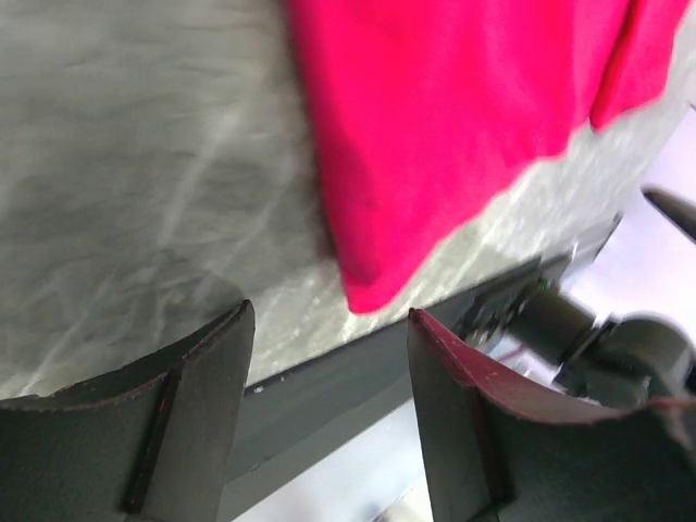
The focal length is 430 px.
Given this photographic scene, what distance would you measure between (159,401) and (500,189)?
7.91 inches

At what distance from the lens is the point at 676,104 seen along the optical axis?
41.7 centimetres

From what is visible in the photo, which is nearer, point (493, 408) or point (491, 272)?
point (493, 408)

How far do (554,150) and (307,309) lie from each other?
0.140m

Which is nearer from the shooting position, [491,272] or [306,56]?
[306,56]

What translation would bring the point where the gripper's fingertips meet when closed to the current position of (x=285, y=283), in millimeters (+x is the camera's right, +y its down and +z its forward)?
(-17, -10, 9)

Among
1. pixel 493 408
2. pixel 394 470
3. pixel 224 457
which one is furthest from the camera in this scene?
pixel 394 470

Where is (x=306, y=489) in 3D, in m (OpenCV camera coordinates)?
(-0.030, 0.170, 0.318)

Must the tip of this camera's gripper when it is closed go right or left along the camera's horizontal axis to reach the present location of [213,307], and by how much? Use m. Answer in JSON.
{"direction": "left", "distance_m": 0.038}

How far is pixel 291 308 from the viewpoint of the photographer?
17.1 cm

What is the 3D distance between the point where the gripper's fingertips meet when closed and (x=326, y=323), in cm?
5.0

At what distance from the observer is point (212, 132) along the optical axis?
0.340 feet

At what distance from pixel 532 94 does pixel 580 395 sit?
276 mm

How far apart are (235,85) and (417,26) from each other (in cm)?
5.2

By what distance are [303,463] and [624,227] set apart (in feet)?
1.796

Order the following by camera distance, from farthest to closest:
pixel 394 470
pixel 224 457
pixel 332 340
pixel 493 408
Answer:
pixel 394 470 → pixel 332 340 → pixel 224 457 → pixel 493 408

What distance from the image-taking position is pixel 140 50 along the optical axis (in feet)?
0.272

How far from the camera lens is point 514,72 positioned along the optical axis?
15.4 centimetres

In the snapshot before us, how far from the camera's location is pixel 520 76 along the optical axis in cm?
15.8

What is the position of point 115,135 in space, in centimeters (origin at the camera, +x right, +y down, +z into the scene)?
(-4.9, -2.7, 8.9)

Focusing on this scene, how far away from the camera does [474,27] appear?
12.8 cm

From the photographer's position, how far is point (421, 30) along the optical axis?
0.378 feet

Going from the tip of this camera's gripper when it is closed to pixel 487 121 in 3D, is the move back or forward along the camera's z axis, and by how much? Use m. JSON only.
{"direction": "forward", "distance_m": 0.021}

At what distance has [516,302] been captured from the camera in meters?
0.381

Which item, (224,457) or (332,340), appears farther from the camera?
(332,340)

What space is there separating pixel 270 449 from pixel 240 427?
4.5 cm

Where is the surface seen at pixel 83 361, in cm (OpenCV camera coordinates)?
(-7.3, 2.7, 11.7)
